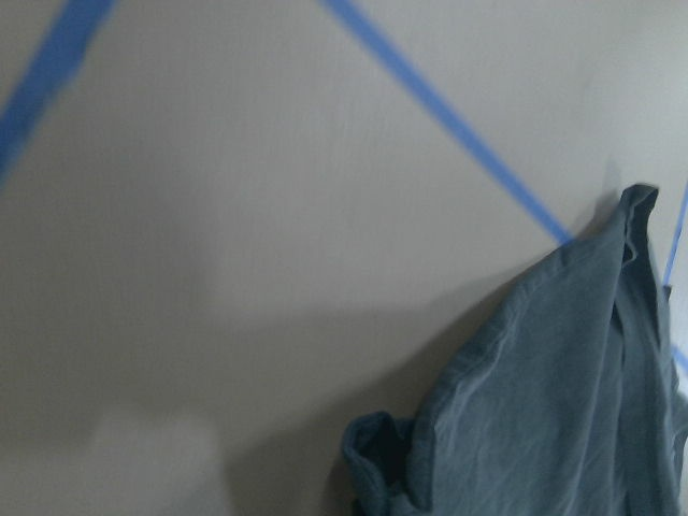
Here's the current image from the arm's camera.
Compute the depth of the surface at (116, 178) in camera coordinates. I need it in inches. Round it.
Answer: 5 inches.
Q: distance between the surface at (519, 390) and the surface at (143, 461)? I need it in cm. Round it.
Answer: The distance is about 18 centimeters.
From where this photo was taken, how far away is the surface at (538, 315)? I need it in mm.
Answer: 261 millimeters from the camera.
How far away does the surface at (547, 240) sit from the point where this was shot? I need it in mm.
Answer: About 271 millimeters from the camera.
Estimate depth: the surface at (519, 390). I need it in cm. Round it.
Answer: I'd say 25 centimeters.
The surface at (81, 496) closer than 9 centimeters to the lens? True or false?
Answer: False.
